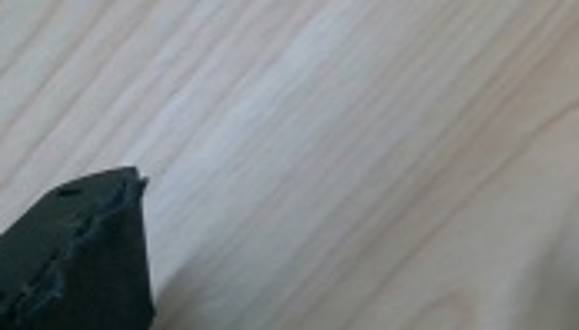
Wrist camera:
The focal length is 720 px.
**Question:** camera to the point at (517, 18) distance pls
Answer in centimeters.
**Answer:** 13 centimeters from the camera.

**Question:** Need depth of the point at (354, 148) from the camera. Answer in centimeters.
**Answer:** Estimated at 12 centimeters.

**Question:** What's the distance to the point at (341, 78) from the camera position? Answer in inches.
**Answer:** It's roughly 5 inches from the lens.

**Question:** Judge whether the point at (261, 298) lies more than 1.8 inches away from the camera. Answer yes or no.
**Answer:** yes

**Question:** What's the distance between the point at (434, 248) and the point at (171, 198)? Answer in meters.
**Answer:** 0.04 meters or so.

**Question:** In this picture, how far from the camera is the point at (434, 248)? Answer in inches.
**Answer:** It's roughly 4 inches from the lens.

